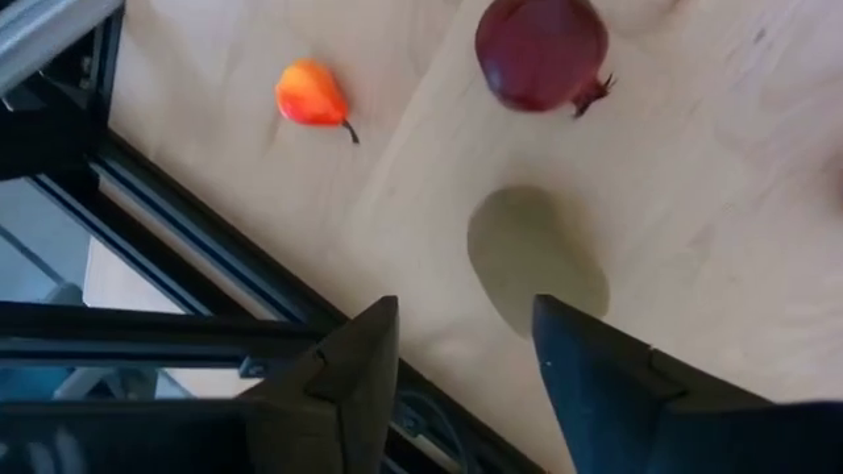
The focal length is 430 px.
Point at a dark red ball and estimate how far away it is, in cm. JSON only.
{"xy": [540, 53], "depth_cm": 14.9}
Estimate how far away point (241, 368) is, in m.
0.228
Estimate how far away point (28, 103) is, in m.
0.258
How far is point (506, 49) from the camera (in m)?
0.151
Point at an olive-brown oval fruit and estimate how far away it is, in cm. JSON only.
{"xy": [539, 257], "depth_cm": 21.2}
